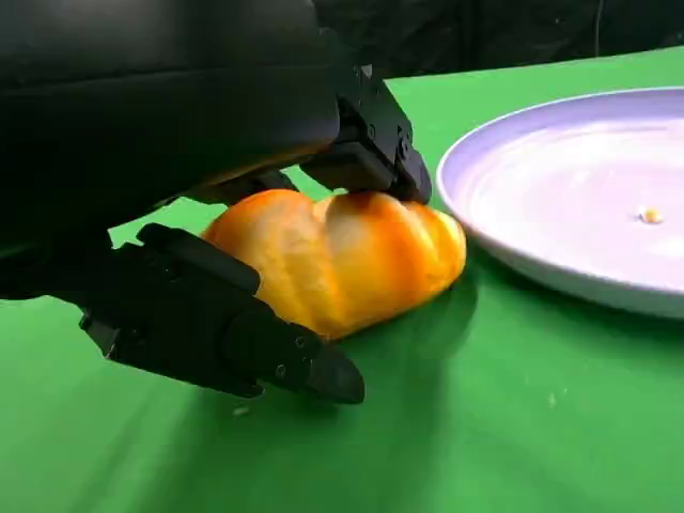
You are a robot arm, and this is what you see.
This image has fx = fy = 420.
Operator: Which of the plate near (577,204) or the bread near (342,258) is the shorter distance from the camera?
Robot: Between the plate near (577,204) and the bread near (342,258), the one more in the foreground is the bread.
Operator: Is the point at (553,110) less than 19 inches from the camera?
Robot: Yep
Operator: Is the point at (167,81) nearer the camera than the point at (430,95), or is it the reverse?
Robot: Comparing the point at (167,81) and the point at (430,95), the smaller distance from the camera belongs to the point at (167,81).
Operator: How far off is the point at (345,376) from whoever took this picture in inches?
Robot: The depth of the point at (345,376) is 4.7 inches.
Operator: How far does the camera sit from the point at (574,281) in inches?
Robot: The picture puts the point at (574,281) at a depth of 5.4 inches.
